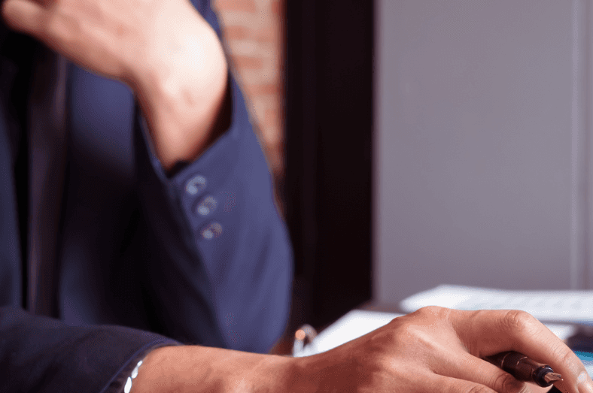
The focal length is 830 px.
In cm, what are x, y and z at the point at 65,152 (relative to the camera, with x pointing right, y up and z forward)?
(-27, 5, 99)

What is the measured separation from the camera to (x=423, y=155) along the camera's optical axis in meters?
1.73

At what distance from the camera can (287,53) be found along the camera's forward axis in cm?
312

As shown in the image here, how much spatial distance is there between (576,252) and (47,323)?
1.23 metres

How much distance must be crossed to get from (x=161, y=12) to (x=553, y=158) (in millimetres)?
1004

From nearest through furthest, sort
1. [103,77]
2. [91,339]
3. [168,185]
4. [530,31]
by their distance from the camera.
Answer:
[91,339]
[168,185]
[103,77]
[530,31]

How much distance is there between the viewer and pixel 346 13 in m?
2.62

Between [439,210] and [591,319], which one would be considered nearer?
[591,319]

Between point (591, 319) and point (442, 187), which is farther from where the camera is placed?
point (442, 187)

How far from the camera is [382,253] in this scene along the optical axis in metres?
1.76

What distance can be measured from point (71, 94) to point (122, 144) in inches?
3.3

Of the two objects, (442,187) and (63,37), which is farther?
(442,187)

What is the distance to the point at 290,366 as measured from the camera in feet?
1.83

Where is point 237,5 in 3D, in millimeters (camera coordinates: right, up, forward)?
(-228, 739, 3216)

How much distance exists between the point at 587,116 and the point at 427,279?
468 millimetres

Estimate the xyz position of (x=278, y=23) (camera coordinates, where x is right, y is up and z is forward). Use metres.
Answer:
(-0.07, 0.66, 3.17)

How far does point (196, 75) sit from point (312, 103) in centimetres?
210

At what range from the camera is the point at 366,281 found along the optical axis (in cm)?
248

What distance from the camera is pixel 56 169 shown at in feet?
3.22

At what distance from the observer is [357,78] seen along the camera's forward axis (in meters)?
2.60

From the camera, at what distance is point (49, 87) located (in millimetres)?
986

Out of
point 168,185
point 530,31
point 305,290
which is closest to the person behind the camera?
point 168,185

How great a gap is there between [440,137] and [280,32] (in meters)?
1.59
